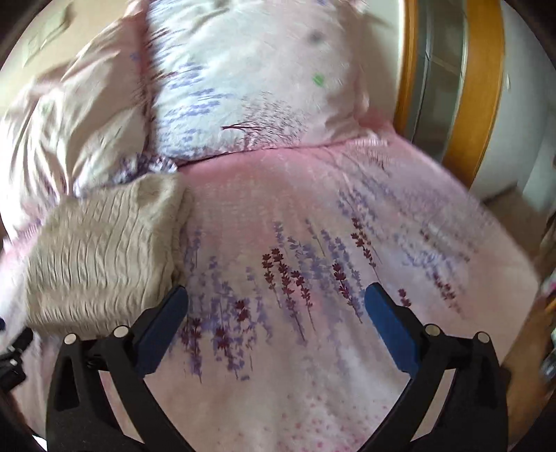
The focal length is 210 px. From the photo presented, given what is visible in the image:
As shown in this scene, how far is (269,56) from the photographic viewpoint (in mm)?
248

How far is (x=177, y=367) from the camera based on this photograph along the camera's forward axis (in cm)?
11.6

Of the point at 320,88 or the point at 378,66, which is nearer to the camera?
the point at 320,88

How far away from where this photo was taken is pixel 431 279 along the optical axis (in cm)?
16.2

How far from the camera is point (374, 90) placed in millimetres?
434

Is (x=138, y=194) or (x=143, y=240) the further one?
(x=138, y=194)

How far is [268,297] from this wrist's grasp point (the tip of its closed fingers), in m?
0.042

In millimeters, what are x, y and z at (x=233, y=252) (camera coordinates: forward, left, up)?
(200, 41, -24)

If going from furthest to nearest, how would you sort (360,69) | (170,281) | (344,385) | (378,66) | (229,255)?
1. (378,66)
2. (360,69)
3. (229,255)
4. (170,281)
5. (344,385)

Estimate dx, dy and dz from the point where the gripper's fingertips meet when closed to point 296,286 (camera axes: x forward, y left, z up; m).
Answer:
(0.043, -0.015, -0.012)

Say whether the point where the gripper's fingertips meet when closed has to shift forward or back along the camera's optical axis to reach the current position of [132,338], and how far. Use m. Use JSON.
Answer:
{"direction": "back", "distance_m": 0.071}

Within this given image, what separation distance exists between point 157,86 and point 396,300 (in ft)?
1.456

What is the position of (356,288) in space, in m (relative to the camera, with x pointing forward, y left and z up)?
(0.166, -0.067, -0.051)

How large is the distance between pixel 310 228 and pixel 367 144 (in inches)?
11.01

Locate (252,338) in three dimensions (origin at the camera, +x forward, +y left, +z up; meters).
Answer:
(0.139, 0.018, -0.081)

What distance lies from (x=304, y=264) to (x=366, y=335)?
8.3 cm

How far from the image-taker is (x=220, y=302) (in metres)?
0.162

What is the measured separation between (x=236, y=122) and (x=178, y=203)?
17.0 cm

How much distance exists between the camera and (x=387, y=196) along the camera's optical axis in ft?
0.847

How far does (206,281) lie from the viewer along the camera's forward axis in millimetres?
177

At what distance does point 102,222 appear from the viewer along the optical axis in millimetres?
169

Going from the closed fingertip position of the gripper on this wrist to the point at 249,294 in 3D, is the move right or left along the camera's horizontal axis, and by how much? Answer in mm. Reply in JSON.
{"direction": "left", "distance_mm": 23}

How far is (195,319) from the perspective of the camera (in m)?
0.150

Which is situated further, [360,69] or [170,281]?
[360,69]

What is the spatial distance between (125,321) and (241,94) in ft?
1.035

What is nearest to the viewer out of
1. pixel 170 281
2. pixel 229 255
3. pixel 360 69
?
pixel 170 281

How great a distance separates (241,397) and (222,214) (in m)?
0.190
